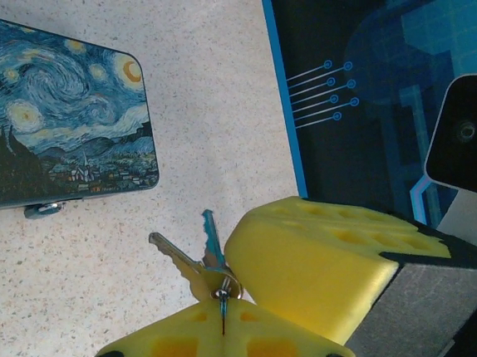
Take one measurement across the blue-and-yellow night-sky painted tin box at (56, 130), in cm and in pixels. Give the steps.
Actual size ≈ 12.9 cm
Opposite edges: (56, 35), (56, 200)
Size in pixels = 200 − 35 = 165 px
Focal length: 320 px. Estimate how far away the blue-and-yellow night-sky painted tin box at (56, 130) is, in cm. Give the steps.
Depth = focal length × actual size / size in pixels = 320 × 12.9 / 165 = 25.0 cm
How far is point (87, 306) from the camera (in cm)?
31.6
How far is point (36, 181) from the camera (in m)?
0.23
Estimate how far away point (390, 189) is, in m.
0.63
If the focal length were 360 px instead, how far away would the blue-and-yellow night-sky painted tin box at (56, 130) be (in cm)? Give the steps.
Depth = focal length × actual size / size in pixels = 360 × 12.9 / 165 = 28.1 cm
